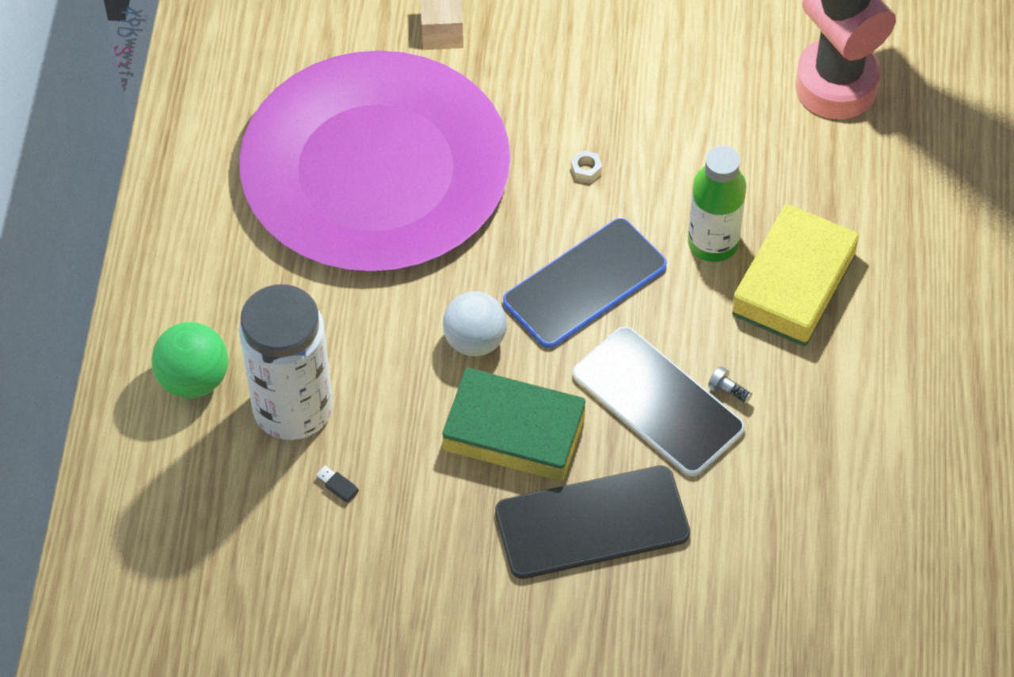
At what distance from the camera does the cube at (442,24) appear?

2.40m

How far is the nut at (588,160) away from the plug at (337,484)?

0.41m

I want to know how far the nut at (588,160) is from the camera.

2.35m

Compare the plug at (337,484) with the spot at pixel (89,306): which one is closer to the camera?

The plug at (337,484)

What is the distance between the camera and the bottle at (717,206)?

2.23m

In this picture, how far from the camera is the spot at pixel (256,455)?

2.20m

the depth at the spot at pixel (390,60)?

2.40m

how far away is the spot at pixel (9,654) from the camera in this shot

2.74m

